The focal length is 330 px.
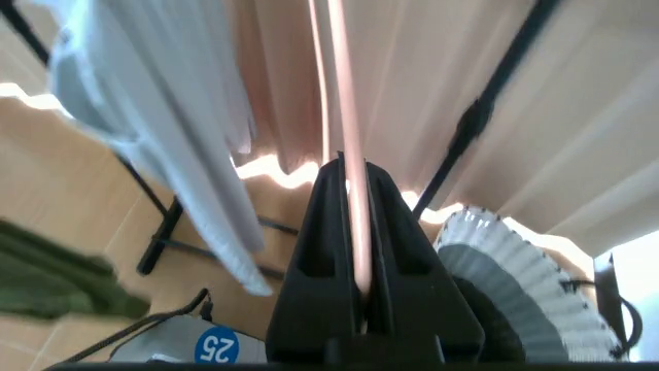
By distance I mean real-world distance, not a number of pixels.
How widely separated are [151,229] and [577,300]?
1235 mm

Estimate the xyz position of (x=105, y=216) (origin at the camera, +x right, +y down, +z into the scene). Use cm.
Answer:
(-79.5, 11.8, 118.0)

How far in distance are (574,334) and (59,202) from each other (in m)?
1.569

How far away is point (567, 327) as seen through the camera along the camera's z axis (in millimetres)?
658

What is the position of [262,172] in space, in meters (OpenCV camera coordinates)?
(-0.244, -0.043, 1.250)

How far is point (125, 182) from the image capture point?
124.1 cm

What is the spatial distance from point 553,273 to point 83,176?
151.1 centimetres

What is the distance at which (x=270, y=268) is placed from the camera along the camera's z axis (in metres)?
1.109

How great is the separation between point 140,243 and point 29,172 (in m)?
0.531

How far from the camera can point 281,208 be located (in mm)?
1206

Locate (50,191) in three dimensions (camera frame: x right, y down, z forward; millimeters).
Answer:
(-1011, 27, 1200)

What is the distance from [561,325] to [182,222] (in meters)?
1.122

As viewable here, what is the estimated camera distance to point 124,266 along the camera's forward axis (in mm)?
1105

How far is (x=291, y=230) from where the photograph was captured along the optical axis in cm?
117.0

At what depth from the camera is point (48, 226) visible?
1148mm

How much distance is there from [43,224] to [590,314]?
159.3 cm

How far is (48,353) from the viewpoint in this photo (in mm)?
966

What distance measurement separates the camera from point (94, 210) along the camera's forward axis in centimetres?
118.5
